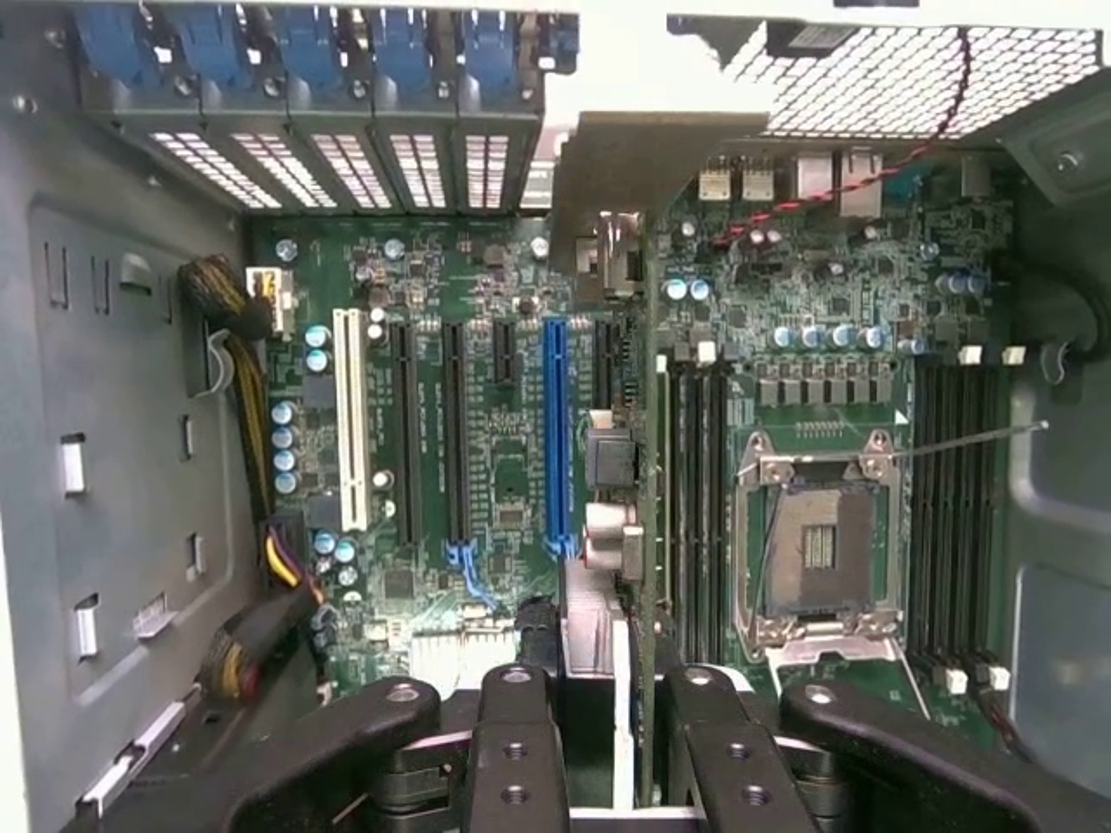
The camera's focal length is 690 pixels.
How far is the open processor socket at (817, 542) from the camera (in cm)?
30.7
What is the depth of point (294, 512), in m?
0.271
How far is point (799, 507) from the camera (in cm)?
29.8
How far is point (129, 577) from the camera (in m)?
0.177
